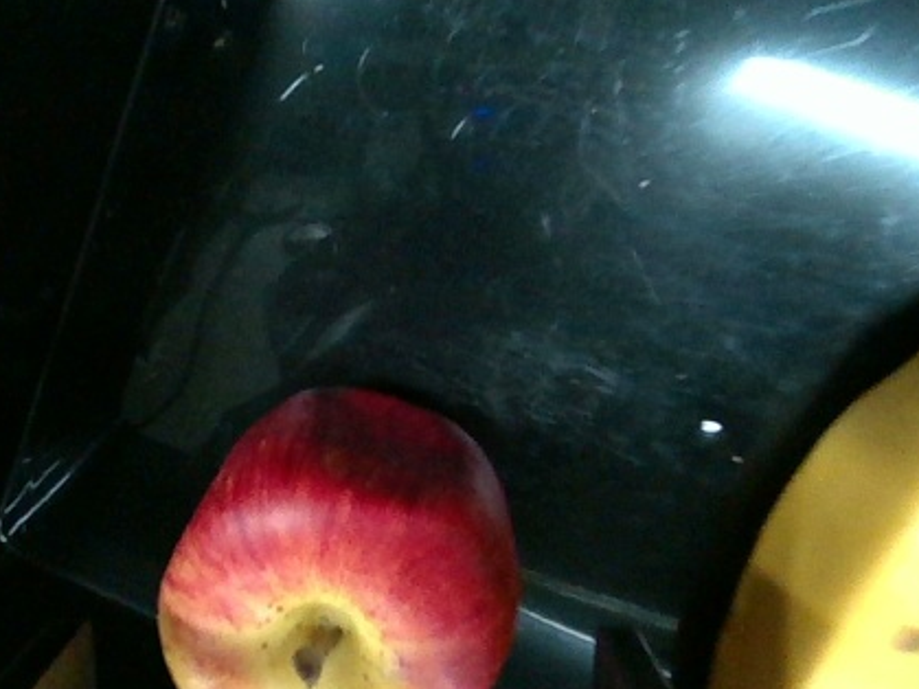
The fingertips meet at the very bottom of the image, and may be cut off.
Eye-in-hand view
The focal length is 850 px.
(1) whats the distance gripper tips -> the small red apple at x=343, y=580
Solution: My estimate: 0.032 m.
